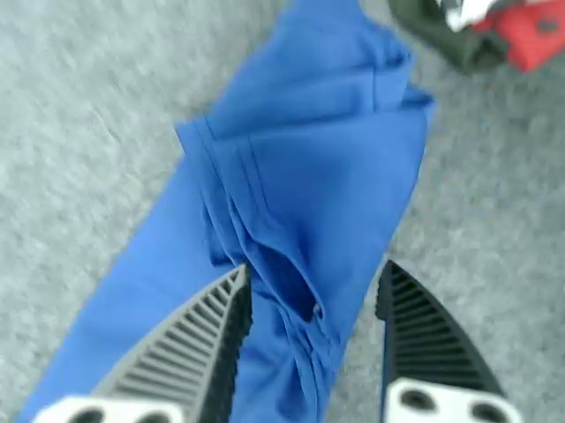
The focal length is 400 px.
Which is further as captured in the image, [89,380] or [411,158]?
[89,380]

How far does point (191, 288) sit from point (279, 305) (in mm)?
53

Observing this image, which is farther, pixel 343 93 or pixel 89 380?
pixel 89 380

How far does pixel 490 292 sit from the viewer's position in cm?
20.7

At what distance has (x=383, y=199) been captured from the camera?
0.581 feet

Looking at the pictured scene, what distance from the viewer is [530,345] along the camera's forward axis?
0.666 feet

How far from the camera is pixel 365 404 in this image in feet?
0.692

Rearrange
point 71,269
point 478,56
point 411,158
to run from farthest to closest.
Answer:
point 71,269 → point 478,56 → point 411,158

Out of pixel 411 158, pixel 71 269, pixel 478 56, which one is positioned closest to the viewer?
pixel 411 158

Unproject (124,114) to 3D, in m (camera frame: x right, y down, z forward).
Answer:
(-0.095, -0.060, 0.243)

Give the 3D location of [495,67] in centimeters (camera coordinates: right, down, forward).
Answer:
(11.6, -7.8, 21.5)

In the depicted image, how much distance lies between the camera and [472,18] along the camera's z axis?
0.176 m

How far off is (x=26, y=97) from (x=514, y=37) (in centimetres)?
27.8

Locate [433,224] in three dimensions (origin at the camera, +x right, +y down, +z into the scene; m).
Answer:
(0.082, 0.006, 0.212)

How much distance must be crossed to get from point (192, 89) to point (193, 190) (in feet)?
0.204

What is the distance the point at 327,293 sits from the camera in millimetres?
180

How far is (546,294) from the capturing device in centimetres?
20.3

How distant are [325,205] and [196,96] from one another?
111mm

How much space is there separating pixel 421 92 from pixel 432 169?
1.62 inches

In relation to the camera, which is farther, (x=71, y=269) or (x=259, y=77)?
(x=71, y=269)

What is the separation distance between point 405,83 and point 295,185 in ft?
0.222

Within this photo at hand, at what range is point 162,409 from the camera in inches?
2.83

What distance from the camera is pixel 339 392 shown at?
0.698ft
